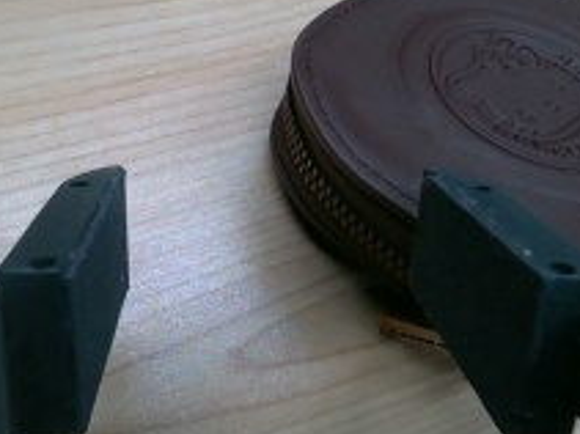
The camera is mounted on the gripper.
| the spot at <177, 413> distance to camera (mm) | 116 |
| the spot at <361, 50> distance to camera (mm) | 135 |
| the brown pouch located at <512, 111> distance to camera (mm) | 136 |
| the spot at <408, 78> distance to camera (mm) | 134 |
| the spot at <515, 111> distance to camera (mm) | 136 |
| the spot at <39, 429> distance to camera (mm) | 73 |
